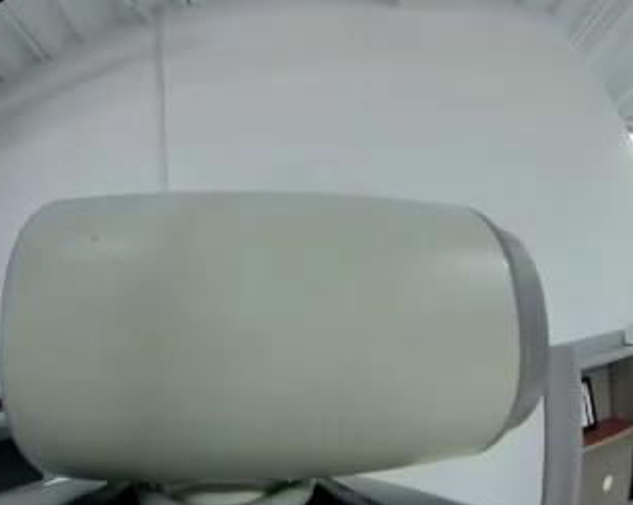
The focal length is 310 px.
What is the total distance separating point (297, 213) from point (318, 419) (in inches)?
1.79

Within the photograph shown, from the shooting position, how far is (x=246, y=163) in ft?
2.93

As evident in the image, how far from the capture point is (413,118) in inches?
39.38

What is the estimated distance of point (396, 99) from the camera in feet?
3.34

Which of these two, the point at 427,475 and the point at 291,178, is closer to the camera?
the point at 427,475

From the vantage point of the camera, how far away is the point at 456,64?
43.88 inches

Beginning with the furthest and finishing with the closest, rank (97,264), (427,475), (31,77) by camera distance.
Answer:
(31,77), (427,475), (97,264)

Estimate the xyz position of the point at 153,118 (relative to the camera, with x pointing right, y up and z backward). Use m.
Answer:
(-0.512, 0.467, -0.927)

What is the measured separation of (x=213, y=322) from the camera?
0.182 ft

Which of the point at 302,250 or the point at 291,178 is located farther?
the point at 291,178

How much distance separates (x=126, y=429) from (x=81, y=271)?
0.04 meters

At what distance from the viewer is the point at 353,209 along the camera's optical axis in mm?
77

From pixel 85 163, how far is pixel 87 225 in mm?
1107

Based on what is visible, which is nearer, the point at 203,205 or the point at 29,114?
the point at 203,205

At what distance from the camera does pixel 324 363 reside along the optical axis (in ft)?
0.20

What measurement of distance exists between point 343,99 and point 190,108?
0.49 meters

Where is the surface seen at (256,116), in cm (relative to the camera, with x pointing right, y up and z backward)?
(-17.1, 42.9, -95.1)

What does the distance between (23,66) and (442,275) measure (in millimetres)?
1881

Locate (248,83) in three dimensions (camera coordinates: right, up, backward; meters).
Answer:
(-0.202, 0.571, -0.994)

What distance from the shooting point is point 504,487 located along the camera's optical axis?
66.2 cm

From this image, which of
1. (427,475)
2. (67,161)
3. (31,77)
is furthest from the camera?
(31,77)

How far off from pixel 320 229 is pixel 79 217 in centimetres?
5.5

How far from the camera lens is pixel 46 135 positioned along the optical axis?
0.89m
